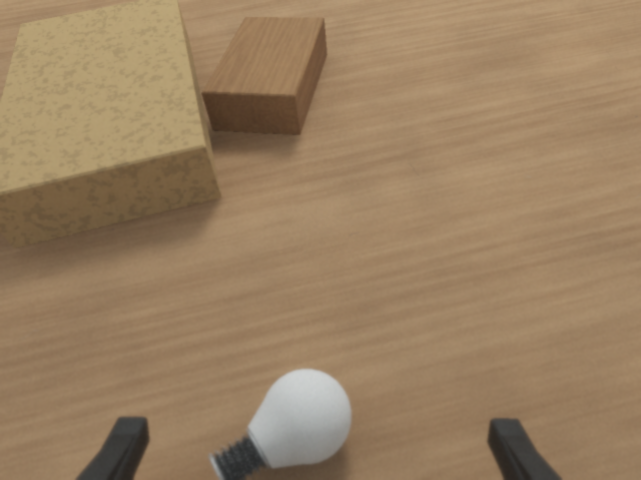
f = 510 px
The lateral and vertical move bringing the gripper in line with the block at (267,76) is 2.2 centimeters to the left and 8.4 centimeters up.
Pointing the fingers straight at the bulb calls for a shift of 0.7 centimeters to the left and 0.3 centimeters up.
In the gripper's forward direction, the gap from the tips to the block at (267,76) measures 13.4 centimeters.
